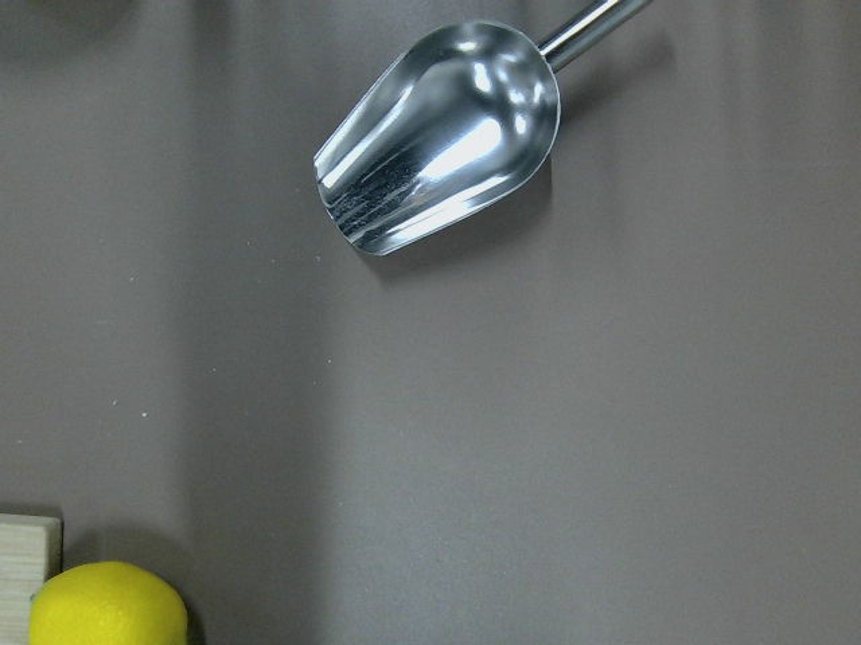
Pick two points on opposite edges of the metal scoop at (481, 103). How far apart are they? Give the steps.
True size: about 9.4 cm
Edge pixels: (418, 40), (541, 163)
Apparent size = sqrt((541 - 418)^2 + (163 - 40)^2) = 174 px
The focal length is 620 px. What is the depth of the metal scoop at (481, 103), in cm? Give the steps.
Distance = focal length * true size / apparent size = 620 * 9.4 / 174 = 33.5 cm
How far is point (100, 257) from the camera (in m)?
0.38
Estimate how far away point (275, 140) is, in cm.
37.7
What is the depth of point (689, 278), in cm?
37.1
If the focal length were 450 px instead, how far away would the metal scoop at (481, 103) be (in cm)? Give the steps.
Distance = focal length * true size / apparent size = 450 * 9.4 / 174 = 24.3 cm
